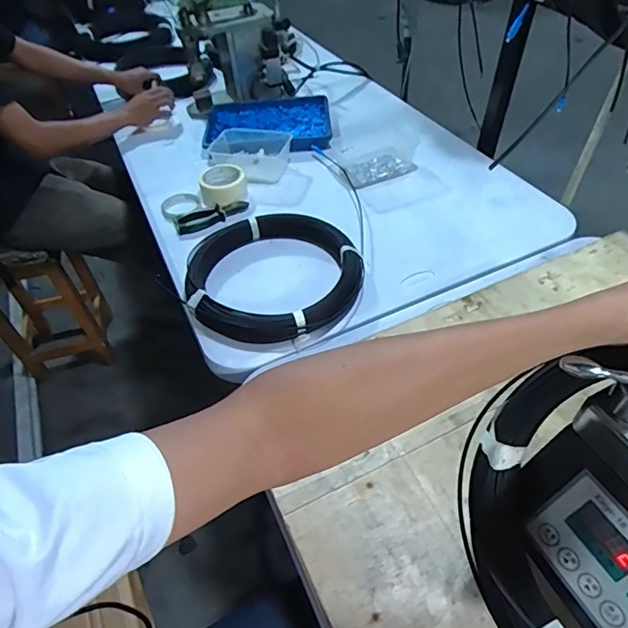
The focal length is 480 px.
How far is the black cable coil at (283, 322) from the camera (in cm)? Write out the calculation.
Edges: (185, 277), (364, 276)
Actual size ≈ 31.4 cm
Apparent size = √((364 - 185)² + (277 - 276)²) = 179 px
Distance from the camera = focal length × actual size / apparent size = 480 × 31.4 / 179 = 84.2 cm
